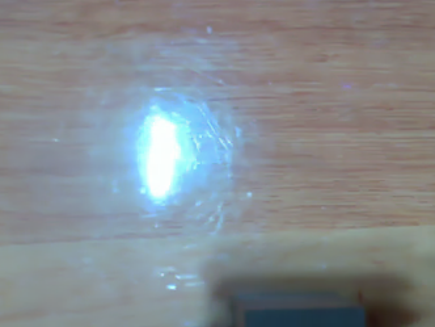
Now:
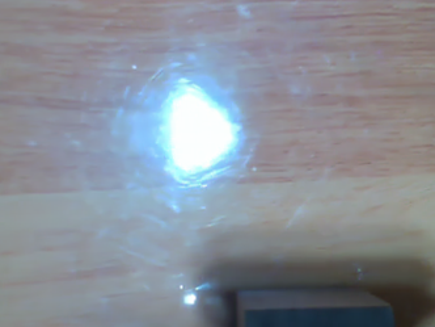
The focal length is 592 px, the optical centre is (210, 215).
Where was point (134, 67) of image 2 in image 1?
[55, 140]
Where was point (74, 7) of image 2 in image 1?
[4, 90]
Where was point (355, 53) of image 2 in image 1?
[242, 130]
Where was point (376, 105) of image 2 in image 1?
[260, 174]
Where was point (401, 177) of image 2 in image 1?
[281, 235]
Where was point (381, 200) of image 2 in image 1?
[265, 254]
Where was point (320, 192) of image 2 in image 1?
[212, 247]
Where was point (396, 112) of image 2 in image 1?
[276, 179]
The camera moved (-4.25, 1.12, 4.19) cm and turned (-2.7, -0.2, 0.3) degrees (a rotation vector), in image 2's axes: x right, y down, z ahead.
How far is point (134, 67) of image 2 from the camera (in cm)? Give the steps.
In image 1: (55, 140)
Lens distortion: small
With the camera's turn undone = (55, 140) rotated by (2.7, 0.2, -0.3) degrees = (56, 112)
Disparity in x = 56 − 134 = -78 px
Pixels from centre = 56 − 210 = -154 px
Depth = (focal length × move right − pixels from centre × move ahead) ÷ disparity = (592 × (-4.25) − (-154) × 4.19) ÷ (-78) = (-2516 − (-645.26)) ÷ (-78) = -1870.74 ÷ (-78) = 24.0 cm
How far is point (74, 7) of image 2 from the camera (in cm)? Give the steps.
In image 1: (4, 90)
Lens distortion: small
With the camera's turn undone = (4, 90) rotated by (2.7, 0.2, -0.3) degrees = (3, 62)
Disparity in x = 3 − 74 = -71 px
Pixels from centre = 3 − 210 = -207 px
Depth = (focal length × move right − pixels from centre × move ahead) ÷ disparity = (592 × (-4.25) − (-207) × 4.19) ÷ (-71) = (-2516 − (-867.33)) ÷ (-71) = -1648.67 ÷ (-71) = 23.2 cm
